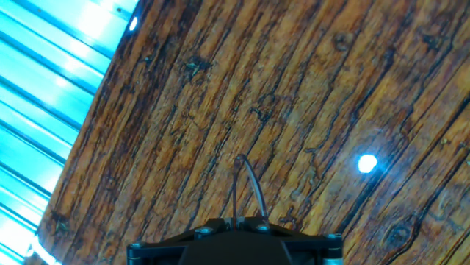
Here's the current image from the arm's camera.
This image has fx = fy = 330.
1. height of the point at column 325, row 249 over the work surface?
It's 0.190 m up.
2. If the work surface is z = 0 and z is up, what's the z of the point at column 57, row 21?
It's 0.000 m up.
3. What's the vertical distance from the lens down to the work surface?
It's 0.314 m up.
